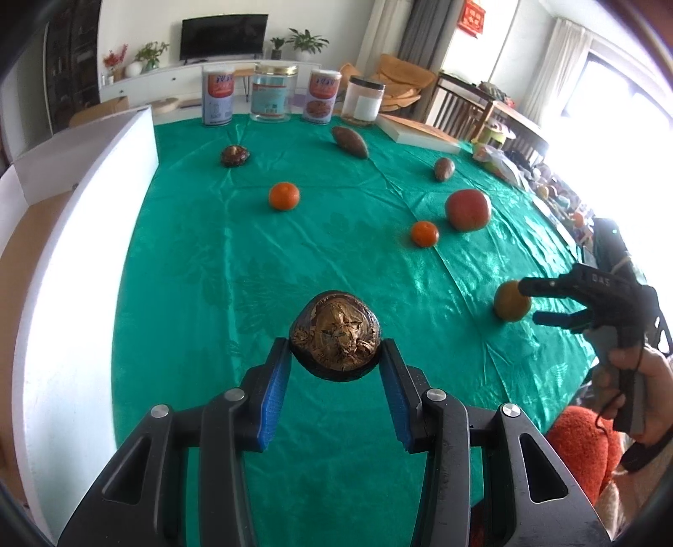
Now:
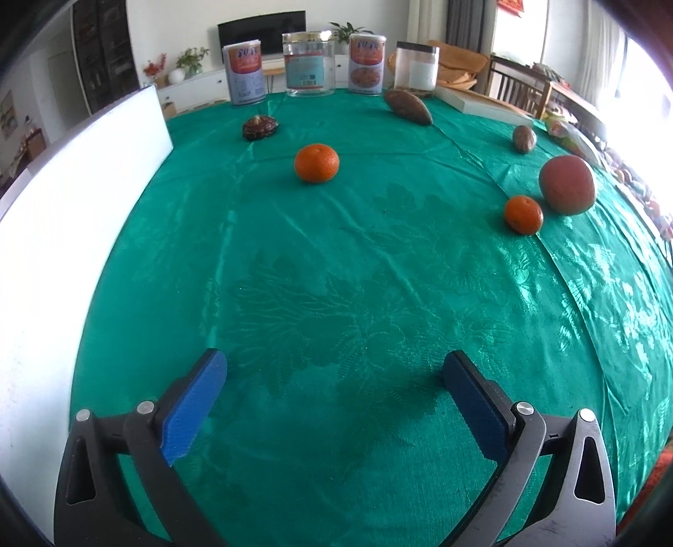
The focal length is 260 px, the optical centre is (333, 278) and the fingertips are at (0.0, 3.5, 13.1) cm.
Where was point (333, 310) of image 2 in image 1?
[302, 293]
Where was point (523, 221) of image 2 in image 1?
[423, 239]
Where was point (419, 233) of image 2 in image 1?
[351, 247]
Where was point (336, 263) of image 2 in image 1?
[301, 266]
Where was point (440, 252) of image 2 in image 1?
[364, 260]
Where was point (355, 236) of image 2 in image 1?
[311, 249]
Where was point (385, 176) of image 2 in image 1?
[330, 206]
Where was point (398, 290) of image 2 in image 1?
[338, 282]
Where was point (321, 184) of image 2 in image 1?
[287, 211]
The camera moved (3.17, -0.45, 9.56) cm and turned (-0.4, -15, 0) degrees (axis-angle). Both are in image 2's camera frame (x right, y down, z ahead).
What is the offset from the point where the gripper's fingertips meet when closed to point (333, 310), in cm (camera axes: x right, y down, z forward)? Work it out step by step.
Same point in image 1: (302, 293)
Lens distortion: small
Corrected for the turn = (302, 293) rotated by (0.4, 15, 0) degrees = (370, 291)
Shift in x = 370 - 333 = 37 px
Pixels from centre = 370 - 333 = 37 px
Depth = (focal length × move right - pixels from centre × move ahead) / shift = (260 × 3.17 - 37 × 9.56) / 37 = (824.2 - 353.72) / 37 = 470.48 / 37 = 12.7 cm
Right of the camera = (x - centre x) × depth / focal length = (333 - 333) × 12.7 / 260 = 0.0 cm
Down from the camera = (y - centre y) × depth / focal length = (310 - 278) × 12.7 / 260 = 1.6 cm
Offset = (right, down, depth) - fingertips = (0.0, 1.6, 12.7) - (0.0, 3.5, 13.1) = (0.0, -1.9, -0.4) cm
Between the fingers? no
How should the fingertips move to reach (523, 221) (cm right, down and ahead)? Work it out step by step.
Same point in image 1: (423, 239)
Lens distortion: too large to triangulate
Depth ≈ 15.4 cm
Right of the camera ≈ 14.3 cm
Down from the camera ≈ -4.3 cm
Offset = (right, down, depth) - fingertips = (14.3, -4.3, 15.4) - (0.0, 3.5, 13.1) = (14.3, -7.8, 2.3) cm
Between the fingers? no
